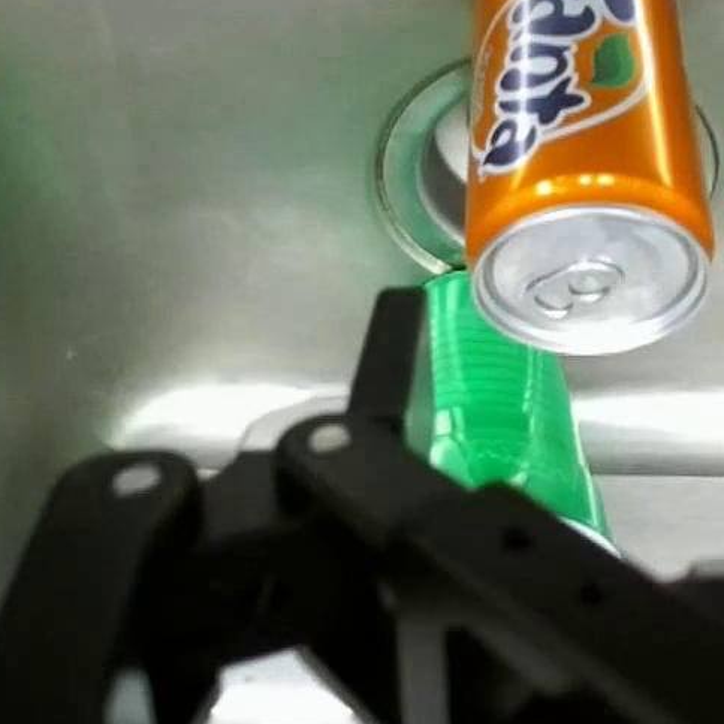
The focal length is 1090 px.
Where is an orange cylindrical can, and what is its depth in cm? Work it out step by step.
Pixel: (591, 229)
Edge pixels: (471, 151), (694, 117)
Span in pixels = sqrt((694 - 471)^2 + (151 - 117)^2) = 226 px
Actual span: about 5.3 cm
Depth = focal length * actual span / span in pixels = 1090 * 5.3 / 226 = 25.6 cm
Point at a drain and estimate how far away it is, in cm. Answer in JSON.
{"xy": [425, 132], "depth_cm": 35.7}
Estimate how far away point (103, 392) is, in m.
0.407
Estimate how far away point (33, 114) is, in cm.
32.5
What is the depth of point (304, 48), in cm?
32.5
